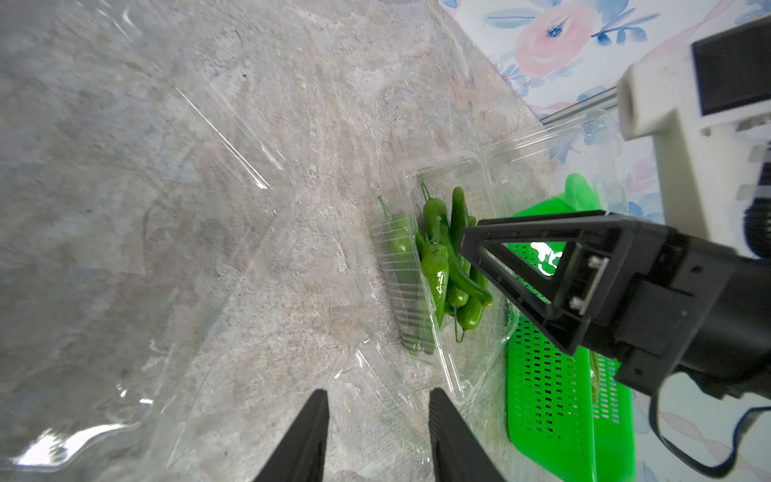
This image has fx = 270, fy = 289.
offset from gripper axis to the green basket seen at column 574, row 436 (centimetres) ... right: 19.8, then down: 19.7
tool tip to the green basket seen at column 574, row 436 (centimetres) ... 29.7
